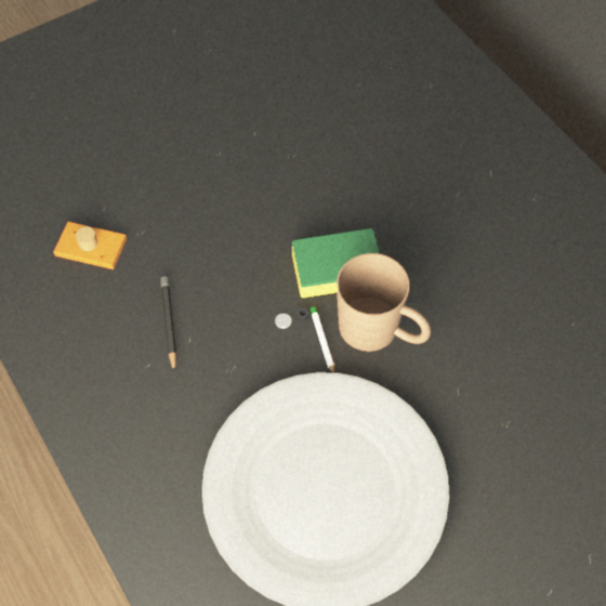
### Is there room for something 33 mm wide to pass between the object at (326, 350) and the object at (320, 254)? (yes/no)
no

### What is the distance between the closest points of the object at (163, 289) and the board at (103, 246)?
about 63 mm

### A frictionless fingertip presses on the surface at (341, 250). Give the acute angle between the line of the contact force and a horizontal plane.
about 90°

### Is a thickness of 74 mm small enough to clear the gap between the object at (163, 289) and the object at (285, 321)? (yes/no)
yes

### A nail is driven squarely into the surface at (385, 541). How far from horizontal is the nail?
about 73°

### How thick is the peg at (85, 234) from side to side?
about 23 mm

